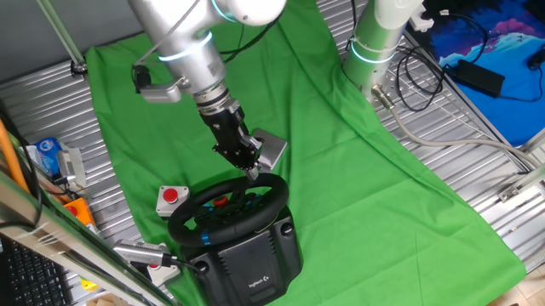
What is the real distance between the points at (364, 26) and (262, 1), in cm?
51.6
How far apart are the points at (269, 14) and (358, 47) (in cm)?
54.7
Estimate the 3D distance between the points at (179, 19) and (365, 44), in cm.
57.5
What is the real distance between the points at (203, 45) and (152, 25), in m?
0.09
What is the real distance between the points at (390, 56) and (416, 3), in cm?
19.1
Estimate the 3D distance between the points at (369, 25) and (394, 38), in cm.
8.0
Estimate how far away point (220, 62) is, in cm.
69.9
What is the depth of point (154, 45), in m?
0.66
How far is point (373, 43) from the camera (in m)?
1.02
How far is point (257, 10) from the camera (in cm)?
56.5
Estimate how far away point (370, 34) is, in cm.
99.9
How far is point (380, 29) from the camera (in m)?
0.97
